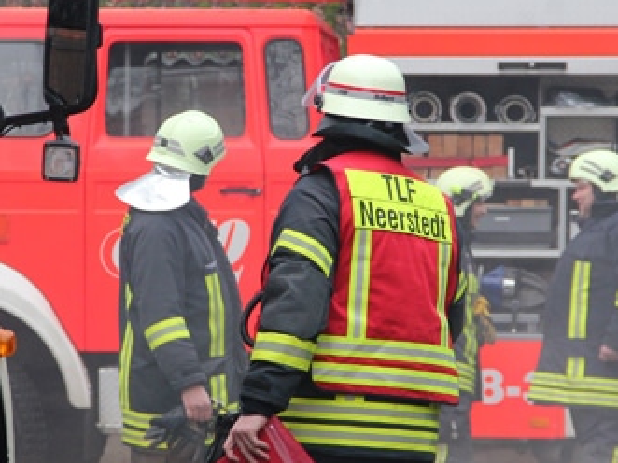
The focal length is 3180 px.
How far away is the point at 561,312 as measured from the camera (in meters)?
15.4

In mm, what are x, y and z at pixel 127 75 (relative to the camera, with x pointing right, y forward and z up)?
(-885, 15514, 762)

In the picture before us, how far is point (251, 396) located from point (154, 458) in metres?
3.63

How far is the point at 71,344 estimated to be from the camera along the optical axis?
15451mm

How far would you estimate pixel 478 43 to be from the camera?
16.0 m

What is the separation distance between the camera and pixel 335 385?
8167 millimetres

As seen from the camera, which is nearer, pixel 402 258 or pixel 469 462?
pixel 402 258

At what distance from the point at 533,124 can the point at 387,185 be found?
8.00 metres

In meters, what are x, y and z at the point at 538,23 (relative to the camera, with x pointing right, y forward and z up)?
(1.15, 15.98, 1.05)

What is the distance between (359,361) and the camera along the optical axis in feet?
26.9

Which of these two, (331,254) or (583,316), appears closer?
(331,254)

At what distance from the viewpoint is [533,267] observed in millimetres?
16256

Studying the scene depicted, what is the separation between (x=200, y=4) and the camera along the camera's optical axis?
25.7m

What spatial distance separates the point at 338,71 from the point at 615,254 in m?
6.79

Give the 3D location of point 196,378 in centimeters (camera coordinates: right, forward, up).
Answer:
(-40, 1139, -53)

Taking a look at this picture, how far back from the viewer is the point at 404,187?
8.46m

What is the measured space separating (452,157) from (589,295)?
1.29 m

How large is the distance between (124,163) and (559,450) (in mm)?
3531

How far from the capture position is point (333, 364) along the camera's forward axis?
8.17 metres

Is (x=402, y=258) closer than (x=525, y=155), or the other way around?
(x=402, y=258)

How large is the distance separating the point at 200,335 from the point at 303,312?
3.93 m
